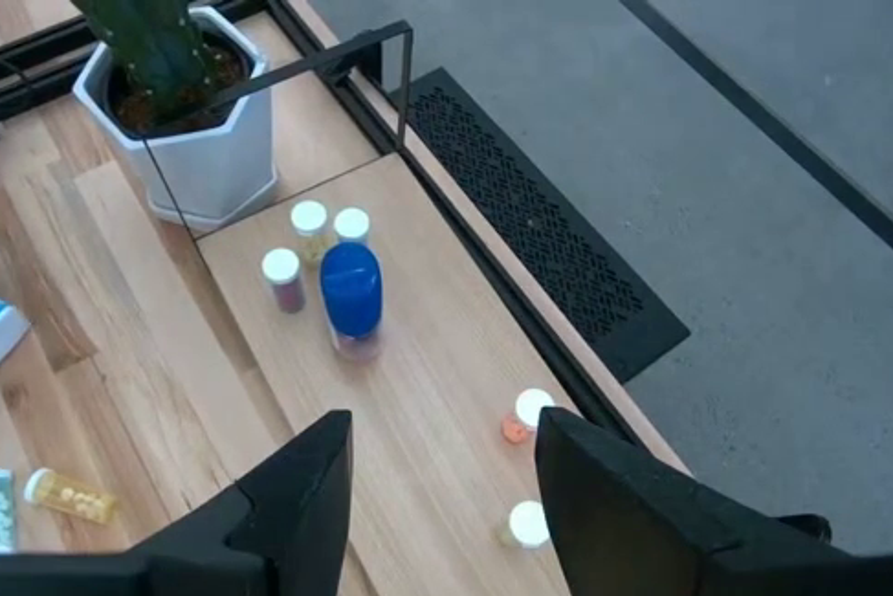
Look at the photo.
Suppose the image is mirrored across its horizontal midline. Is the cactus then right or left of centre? Left.
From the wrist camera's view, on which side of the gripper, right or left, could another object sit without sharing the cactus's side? Right.
